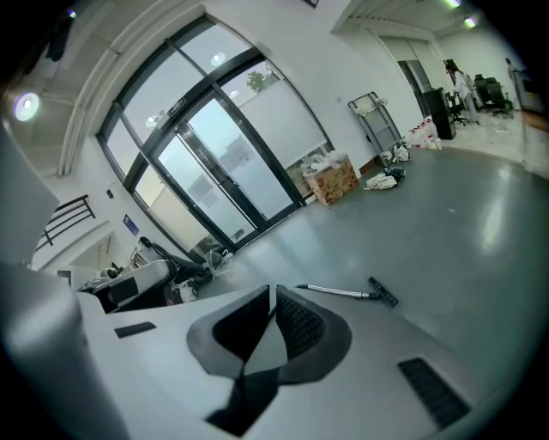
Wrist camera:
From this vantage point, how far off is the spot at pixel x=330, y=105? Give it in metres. about 1.550 metres
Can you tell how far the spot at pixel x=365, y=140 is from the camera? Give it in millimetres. about 1637 millimetres
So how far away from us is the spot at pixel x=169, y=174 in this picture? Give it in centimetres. about 194.0 centimetres
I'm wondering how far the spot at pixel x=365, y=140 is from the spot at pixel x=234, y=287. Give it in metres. about 3.010 metres
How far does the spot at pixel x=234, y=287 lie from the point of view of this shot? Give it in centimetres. about 164.4 centimetres
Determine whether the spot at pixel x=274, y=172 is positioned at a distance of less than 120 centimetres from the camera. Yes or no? no
